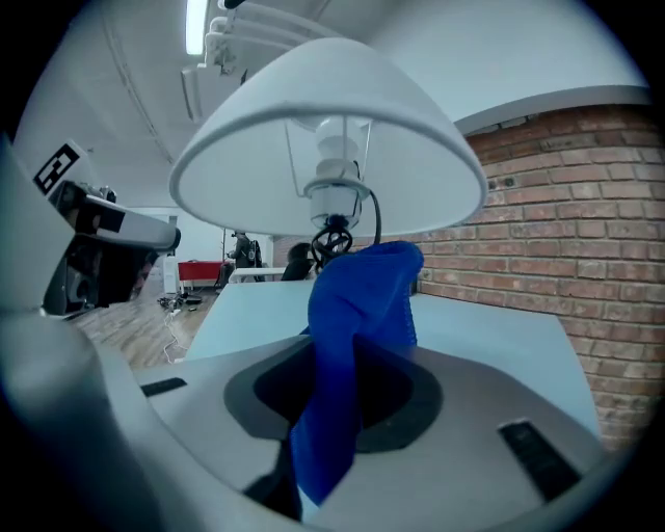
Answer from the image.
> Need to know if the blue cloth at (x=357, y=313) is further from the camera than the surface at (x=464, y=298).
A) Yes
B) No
B) No
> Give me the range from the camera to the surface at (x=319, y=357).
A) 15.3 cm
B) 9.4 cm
B) 9.4 cm
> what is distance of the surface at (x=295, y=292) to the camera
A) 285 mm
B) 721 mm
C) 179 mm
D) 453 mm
B) 721 mm
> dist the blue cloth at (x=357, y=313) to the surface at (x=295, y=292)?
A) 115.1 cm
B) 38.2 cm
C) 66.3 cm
C) 66.3 cm
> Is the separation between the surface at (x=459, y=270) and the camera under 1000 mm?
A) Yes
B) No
A) Yes
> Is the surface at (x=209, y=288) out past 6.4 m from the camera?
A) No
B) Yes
A) No
